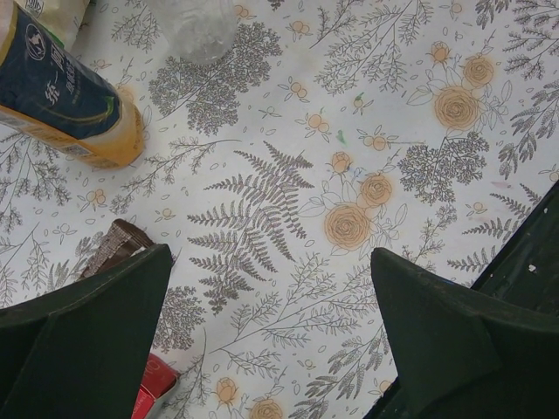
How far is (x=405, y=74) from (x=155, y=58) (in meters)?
0.234

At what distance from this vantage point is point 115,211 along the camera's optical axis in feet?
1.007

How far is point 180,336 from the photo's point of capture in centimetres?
29.4

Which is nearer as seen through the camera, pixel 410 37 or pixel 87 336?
pixel 87 336

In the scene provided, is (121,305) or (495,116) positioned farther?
(495,116)

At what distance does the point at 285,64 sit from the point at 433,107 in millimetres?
141

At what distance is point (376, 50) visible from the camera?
31.5 centimetres

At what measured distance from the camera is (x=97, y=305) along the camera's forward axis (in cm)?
9.0

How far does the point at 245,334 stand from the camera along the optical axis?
0.292 metres

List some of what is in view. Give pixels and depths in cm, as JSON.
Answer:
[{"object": "cloth", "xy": [272, 263], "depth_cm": 29.8}]

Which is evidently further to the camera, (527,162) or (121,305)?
(527,162)

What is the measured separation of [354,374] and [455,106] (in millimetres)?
253

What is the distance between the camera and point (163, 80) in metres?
0.318

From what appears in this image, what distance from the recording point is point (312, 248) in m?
0.298

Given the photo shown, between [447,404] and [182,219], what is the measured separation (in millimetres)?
254

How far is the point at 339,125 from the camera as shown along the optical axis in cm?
30.9

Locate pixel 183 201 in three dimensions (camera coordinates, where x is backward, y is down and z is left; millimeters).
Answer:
(-306, -10, 79)

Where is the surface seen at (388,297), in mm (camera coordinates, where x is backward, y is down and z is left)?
(-125, 31, -42)
